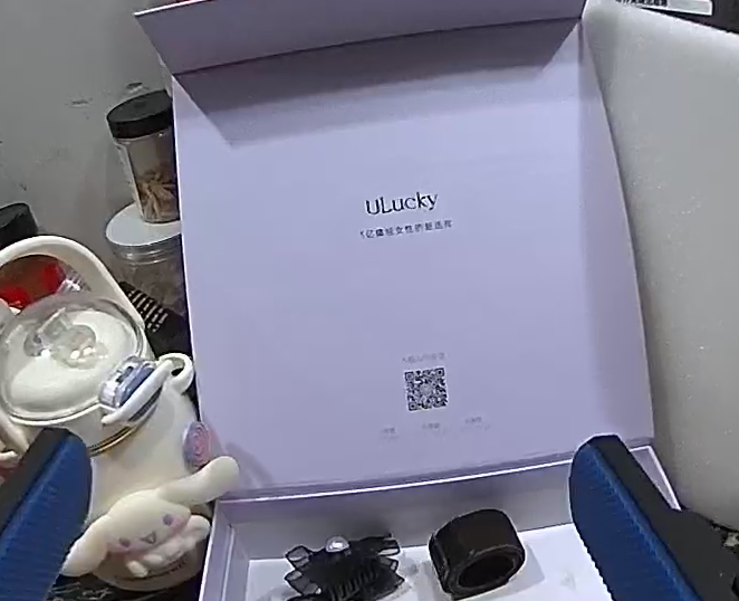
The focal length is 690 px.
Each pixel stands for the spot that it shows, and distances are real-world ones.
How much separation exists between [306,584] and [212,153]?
8.61 inches

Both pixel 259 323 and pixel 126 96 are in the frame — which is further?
pixel 126 96

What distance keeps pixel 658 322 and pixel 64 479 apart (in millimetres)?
300

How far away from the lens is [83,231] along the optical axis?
19.81 inches

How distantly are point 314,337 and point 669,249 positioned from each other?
17.9 cm

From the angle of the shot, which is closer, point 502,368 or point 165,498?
point 165,498

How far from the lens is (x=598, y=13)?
0.32m

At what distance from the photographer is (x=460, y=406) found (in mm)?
324

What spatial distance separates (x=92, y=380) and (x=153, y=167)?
0.21m

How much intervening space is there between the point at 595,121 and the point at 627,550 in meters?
0.28

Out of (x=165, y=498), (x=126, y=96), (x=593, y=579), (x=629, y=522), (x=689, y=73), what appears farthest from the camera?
(x=126, y=96)

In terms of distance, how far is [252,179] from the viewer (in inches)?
13.20

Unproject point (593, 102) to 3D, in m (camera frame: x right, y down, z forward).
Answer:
(0.116, -0.100, 0.329)

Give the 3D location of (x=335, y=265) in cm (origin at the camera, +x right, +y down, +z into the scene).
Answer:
(-1.6, -1.7, 33.0)

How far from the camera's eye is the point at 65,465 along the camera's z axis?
101mm

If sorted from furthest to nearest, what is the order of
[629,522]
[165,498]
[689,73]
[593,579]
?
[593,579], [165,498], [689,73], [629,522]

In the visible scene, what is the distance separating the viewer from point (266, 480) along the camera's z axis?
326 millimetres

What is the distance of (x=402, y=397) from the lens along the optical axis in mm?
325

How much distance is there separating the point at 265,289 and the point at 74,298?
0.09m

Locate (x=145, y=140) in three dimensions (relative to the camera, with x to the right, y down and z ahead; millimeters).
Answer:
(-149, -106, 431)

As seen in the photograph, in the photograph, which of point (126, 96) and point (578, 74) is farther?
point (126, 96)

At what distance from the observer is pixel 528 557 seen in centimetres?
33.8

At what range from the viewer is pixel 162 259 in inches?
17.79
